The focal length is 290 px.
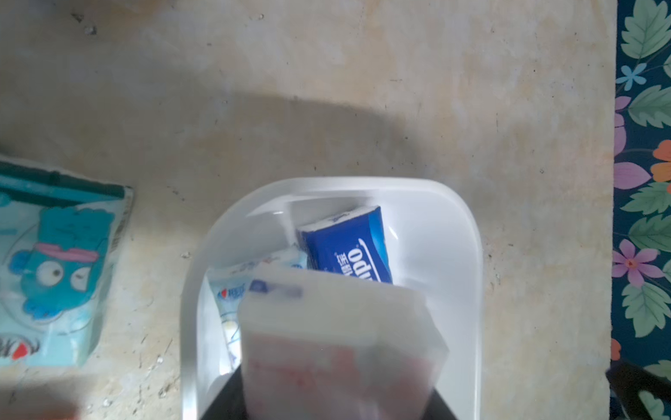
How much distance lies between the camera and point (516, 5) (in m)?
0.282

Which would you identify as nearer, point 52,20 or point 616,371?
point 52,20

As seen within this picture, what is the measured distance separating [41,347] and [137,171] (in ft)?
0.258

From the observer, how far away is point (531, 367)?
0.321 m

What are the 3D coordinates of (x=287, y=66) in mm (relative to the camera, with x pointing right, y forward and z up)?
(-31, 180, 84)

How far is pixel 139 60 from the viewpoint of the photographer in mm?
145

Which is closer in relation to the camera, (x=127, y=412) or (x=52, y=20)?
(x=52, y=20)

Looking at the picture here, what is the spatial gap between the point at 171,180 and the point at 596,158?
0.476 m

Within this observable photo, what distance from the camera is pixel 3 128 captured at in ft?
0.407

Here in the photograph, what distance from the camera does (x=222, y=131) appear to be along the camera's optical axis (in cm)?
16.5

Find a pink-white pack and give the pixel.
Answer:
[334,338]

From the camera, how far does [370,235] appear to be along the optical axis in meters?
0.152

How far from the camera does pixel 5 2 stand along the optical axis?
122 millimetres

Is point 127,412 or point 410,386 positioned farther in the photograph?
point 127,412

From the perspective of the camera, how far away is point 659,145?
400mm

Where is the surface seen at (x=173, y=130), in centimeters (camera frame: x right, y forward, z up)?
(-8.8, 15.4, 4.0)

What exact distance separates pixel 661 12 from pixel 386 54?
0.447 meters

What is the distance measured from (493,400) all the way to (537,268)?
136 mm
